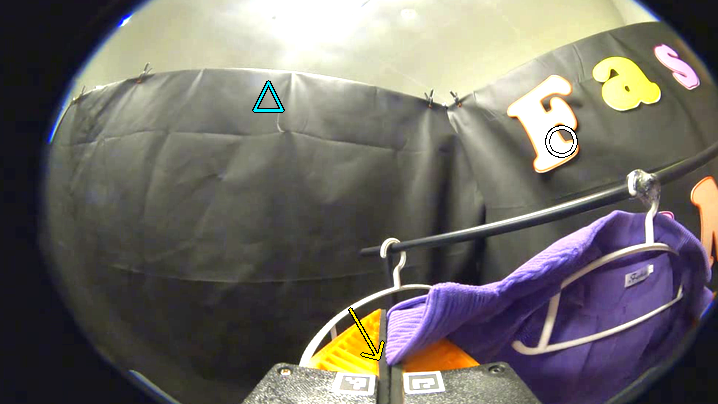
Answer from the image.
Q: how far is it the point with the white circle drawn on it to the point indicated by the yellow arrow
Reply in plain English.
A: The 3D distance between the point with the white circle drawn on it and the point indicated by the yellow arrow comes to 76.5 cm.
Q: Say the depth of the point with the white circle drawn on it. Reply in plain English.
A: The distance between the camera and the point with the white circle drawn on it comes out to 48.1 cm.
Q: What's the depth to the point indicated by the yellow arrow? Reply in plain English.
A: In this image, the depth of the point indicated by the yellow arrow is roughly 7.7 cm.
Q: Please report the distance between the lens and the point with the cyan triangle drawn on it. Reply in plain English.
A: The point with the cyan triangle drawn on it has a depth from the camera of 58.4 cm.
